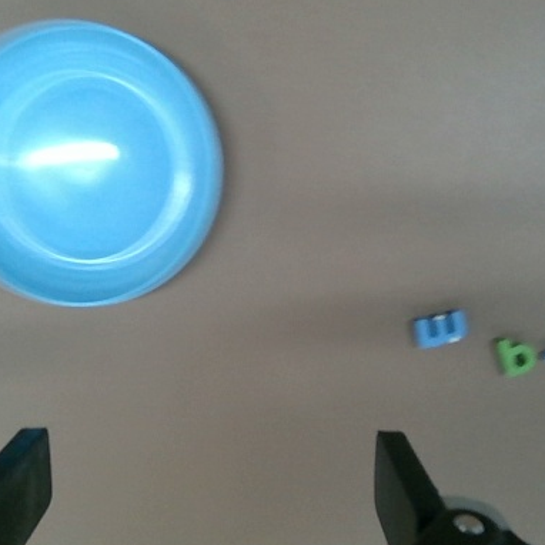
[request] Moving sideways at a steady speed, the green letter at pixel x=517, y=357 would exit the picture quickest by heading which way, right or left?
[reply] right
[request] Suppose a robot drags the green letter a little to the left. Relative to the image, is that toward the centre or away from the centre?
[reply] toward the centre
